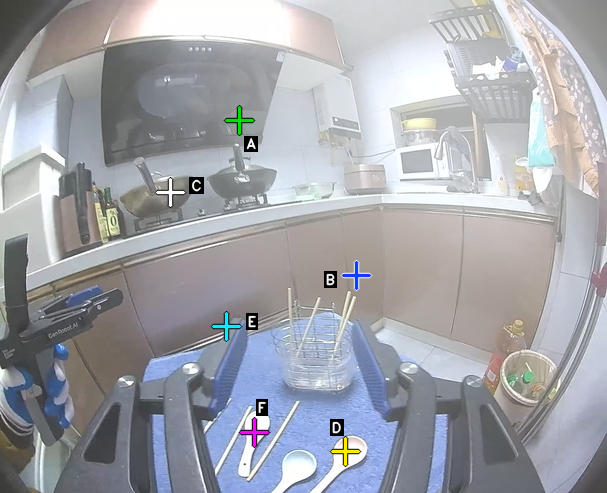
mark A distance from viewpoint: 104.3 centimetres
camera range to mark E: 74.7 centimetres
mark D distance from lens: 26.6 centimetres
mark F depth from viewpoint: 32.0 centimetres
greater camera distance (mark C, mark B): Mark B
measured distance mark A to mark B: 101.8 centimetres
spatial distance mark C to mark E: 52.2 centimetres
